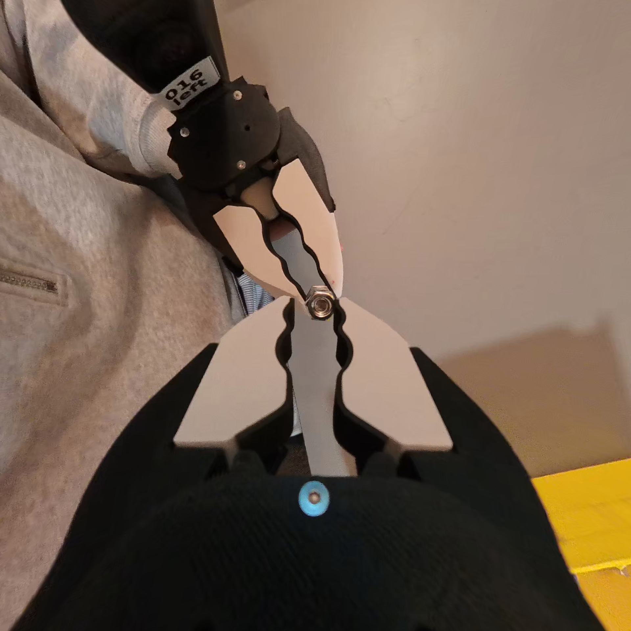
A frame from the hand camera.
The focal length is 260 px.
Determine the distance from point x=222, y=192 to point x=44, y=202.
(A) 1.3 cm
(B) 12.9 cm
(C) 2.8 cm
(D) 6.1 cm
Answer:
(B)
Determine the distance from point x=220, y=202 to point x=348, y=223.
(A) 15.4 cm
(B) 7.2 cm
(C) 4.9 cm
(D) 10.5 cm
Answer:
(A)
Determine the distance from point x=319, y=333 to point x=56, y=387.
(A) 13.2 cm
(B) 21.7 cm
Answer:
(B)
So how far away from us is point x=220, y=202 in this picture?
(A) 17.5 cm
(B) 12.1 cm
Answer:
(A)
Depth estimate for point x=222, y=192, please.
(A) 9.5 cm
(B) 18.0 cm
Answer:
(B)
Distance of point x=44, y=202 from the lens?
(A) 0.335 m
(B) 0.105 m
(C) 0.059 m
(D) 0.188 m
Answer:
(D)
